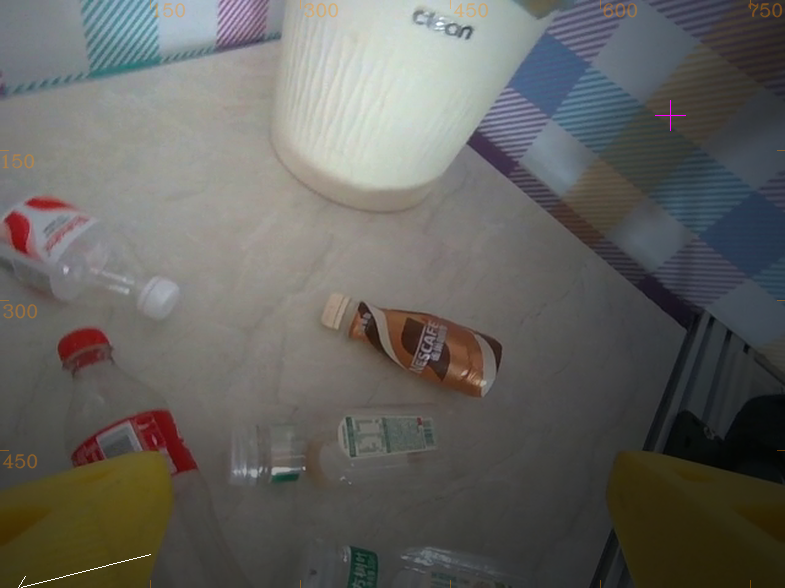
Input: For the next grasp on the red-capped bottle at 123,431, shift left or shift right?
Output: left
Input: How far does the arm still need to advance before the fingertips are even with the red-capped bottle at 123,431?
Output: 0.155 m
